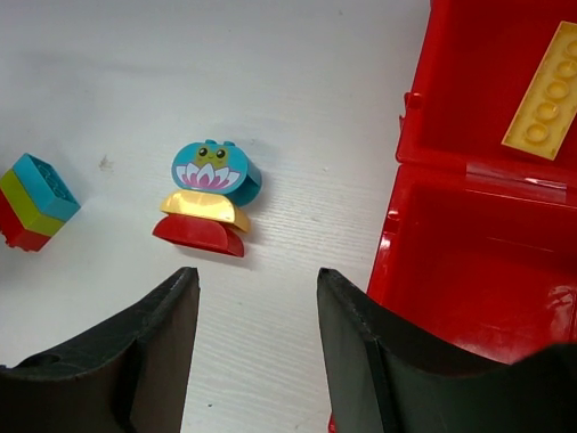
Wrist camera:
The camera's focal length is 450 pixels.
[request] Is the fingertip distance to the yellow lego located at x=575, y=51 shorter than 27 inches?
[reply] yes
